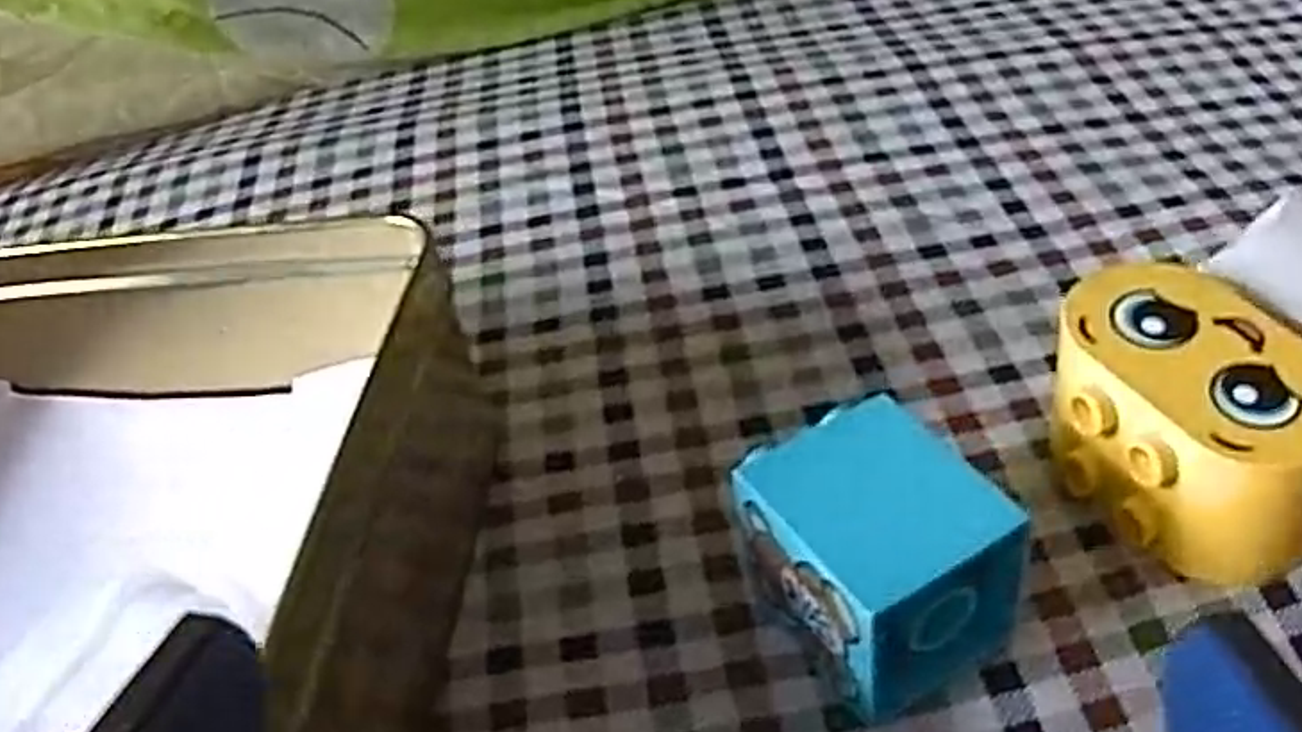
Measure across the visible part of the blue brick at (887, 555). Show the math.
Physical size ≈ 5.0 cm
Opposite edges: (788, 434), (977, 664)
Apparent size = √((977 - 788)² + (664 - 434)²) = 298 px
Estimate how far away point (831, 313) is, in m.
0.256
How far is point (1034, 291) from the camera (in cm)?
25.3
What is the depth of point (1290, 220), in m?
0.218
